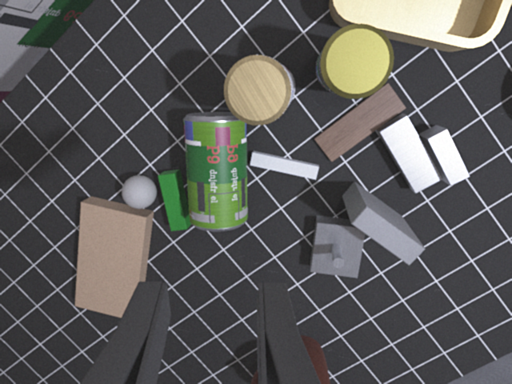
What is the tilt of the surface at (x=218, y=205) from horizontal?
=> 12 degrees
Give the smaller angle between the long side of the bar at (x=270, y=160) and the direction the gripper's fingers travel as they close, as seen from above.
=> 10 degrees
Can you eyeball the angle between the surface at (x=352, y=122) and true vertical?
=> 90 degrees
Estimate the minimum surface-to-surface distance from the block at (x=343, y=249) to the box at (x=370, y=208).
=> 1.0 centimetres
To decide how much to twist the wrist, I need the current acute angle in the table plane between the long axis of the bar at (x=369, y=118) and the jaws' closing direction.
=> 41 degrees
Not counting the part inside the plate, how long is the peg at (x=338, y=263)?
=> 3.8 centimetres
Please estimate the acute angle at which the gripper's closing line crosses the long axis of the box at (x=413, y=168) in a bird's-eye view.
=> 55 degrees
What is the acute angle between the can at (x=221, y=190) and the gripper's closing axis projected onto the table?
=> 88 degrees
